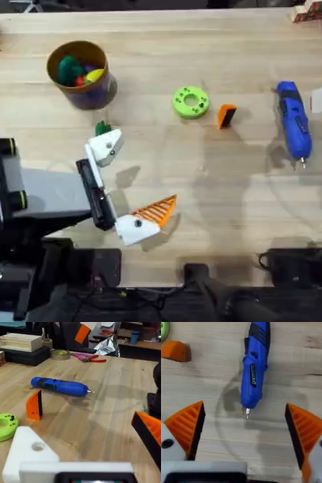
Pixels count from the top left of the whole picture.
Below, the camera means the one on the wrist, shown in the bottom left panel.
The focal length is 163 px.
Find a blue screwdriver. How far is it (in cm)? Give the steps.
Location: (59, 386)
Edges: (30, 381), (92, 391)
Apparent span = √((92 − 30)² + (391 − 381)²) = 63 px
Actual span ≈ 22.1 cm
Depth = focal length × actual span / apparent span = 163 × 22.1 / 63 = 57.2 cm
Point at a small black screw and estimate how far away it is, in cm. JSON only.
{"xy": [12, 417], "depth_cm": 41.0}
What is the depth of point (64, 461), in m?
0.347
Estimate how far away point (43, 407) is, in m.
0.497
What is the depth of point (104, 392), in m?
0.575
